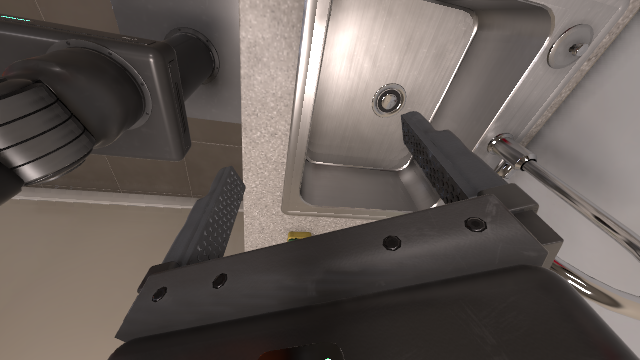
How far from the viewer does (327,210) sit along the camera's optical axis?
603mm

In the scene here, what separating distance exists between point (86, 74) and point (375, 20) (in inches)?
20.96

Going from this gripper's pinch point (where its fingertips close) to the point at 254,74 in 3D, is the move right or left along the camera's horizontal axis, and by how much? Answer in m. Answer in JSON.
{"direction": "left", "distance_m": 0.105}

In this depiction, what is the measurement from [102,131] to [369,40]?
1.788ft

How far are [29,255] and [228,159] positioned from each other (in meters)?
1.102

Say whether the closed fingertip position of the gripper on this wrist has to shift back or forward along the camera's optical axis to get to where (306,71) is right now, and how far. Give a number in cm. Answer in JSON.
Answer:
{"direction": "forward", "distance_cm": 23.4}

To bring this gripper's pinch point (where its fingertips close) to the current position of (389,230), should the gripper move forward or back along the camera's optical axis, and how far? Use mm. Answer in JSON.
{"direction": "back", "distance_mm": 89}

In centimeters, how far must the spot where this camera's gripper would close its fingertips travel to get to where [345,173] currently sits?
56.1

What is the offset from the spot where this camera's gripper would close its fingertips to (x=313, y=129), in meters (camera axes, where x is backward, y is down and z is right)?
(-0.491, -0.122, -0.015)

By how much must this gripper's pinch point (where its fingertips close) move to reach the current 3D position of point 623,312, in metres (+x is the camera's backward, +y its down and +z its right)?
(-0.072, 0.144, 0.294)

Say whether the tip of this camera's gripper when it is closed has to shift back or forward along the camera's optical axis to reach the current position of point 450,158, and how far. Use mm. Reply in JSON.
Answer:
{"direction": "back", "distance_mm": 57}

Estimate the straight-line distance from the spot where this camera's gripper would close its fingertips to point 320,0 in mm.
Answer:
295

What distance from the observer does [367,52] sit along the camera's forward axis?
536 millimetres

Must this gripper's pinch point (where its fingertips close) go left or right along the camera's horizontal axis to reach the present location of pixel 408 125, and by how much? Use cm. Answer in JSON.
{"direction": "right", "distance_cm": 5.1}

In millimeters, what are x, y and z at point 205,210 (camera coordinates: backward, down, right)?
(-123, 16, -60)

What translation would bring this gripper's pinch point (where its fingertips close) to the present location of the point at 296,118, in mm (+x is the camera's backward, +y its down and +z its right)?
(-283, -97, -41)

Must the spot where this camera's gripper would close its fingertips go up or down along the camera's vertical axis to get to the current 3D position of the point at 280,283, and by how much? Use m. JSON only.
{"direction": "down", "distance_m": 0.044}

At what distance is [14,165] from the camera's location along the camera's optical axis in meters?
0.291

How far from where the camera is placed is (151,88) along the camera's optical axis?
468 mm

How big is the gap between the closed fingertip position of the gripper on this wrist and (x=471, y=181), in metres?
0.091
